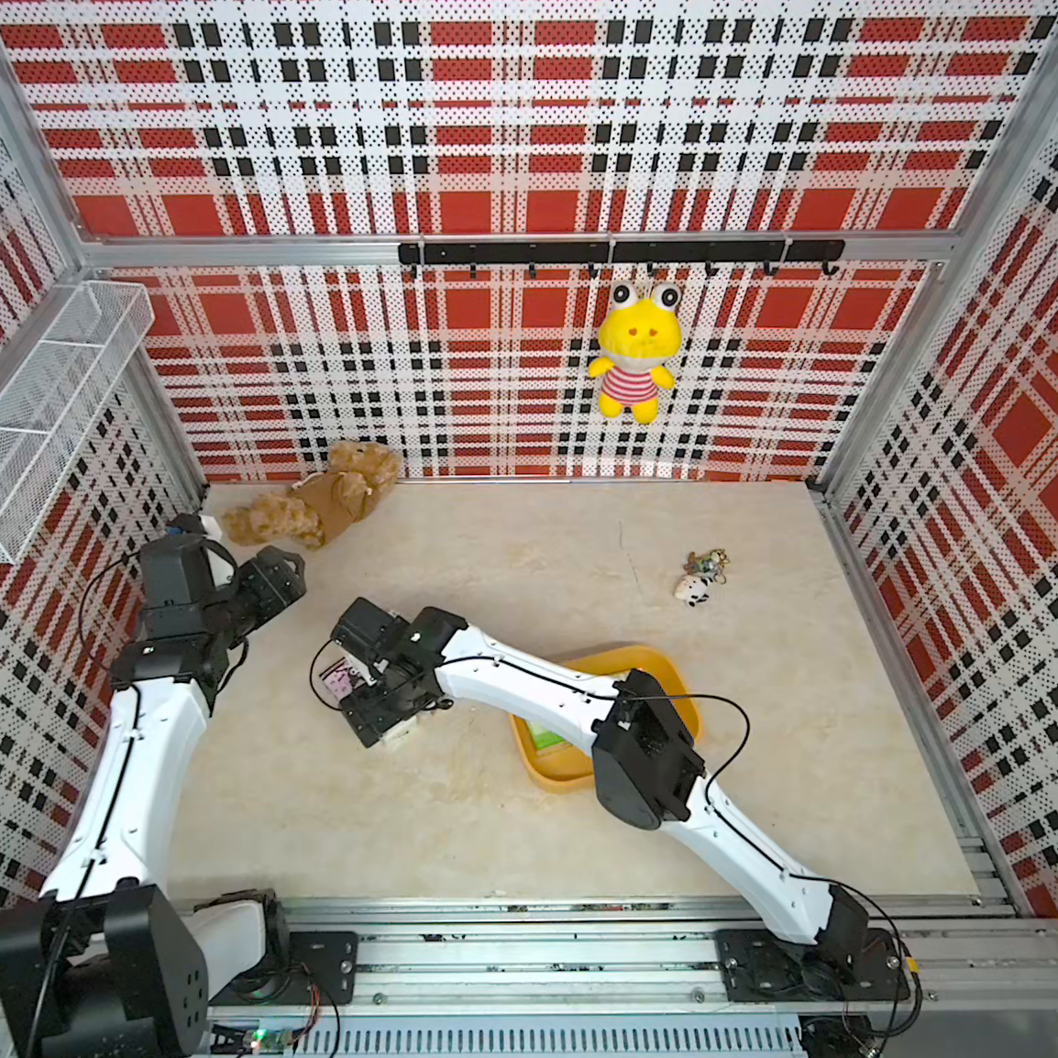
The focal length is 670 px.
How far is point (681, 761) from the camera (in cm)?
63.1
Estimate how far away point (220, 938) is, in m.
0.565
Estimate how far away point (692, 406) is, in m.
1.171
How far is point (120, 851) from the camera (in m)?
0.428
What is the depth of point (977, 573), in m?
0.917
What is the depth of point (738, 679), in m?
0.997
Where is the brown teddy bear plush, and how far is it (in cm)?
(313, 510), 107.4 cm
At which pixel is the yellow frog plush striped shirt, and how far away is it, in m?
(639, 332), 0.926 m
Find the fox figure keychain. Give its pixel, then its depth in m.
(716, 563), 1.102 m
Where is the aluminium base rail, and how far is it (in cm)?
(622, 983), 74.5 cm
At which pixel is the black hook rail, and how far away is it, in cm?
(470, 253), 89.6 cm
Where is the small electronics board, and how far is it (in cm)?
(260, 1038), 70.3 cm
